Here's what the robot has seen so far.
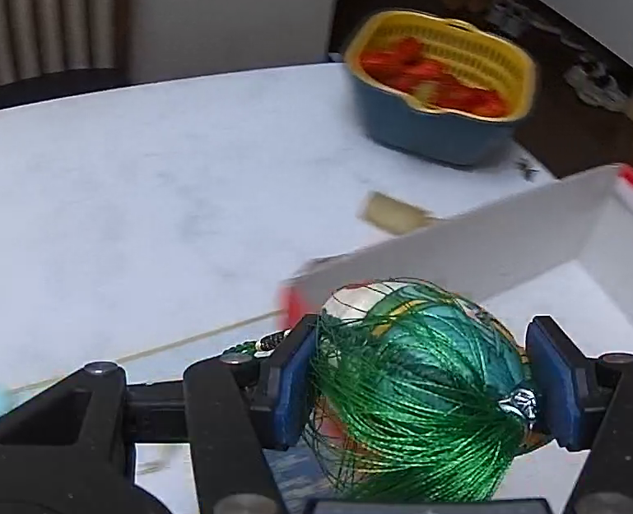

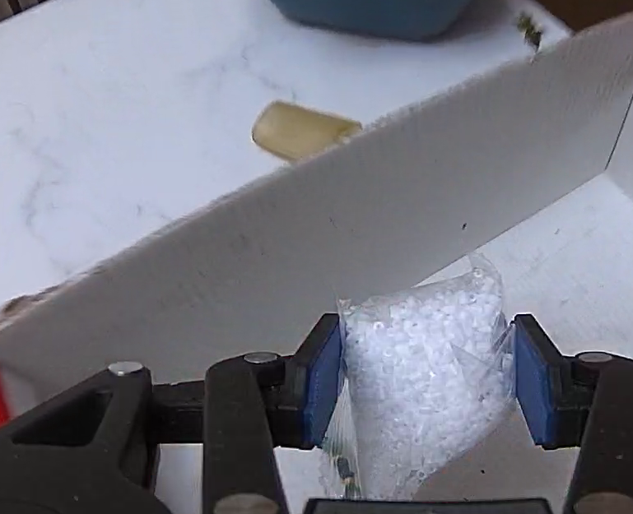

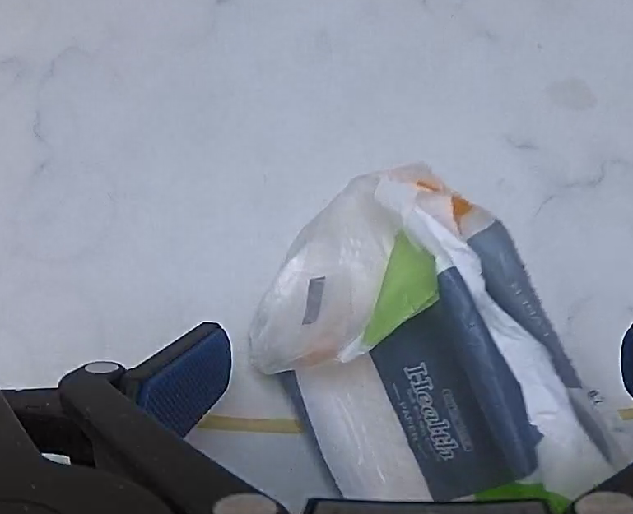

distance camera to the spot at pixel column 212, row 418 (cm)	17
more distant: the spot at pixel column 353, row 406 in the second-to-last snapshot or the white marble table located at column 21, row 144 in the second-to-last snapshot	white marble table located at column 21, row 144 in the second-to-last snapshot
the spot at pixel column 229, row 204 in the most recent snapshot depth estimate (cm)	21
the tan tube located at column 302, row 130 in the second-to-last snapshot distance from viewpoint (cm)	32
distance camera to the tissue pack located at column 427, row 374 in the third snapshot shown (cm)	14
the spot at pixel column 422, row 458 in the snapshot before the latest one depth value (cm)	14
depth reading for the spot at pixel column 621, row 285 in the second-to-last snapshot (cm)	26
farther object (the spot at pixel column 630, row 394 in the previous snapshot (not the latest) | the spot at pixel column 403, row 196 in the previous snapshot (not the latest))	spot at pixel column 403, row 196 in the previous snapshot (not the latest)
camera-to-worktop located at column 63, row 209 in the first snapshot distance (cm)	47
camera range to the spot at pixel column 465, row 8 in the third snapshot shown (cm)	25
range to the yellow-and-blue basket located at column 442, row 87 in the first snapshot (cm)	55
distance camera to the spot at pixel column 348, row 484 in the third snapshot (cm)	15
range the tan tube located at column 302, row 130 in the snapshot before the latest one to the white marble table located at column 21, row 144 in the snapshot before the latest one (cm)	19
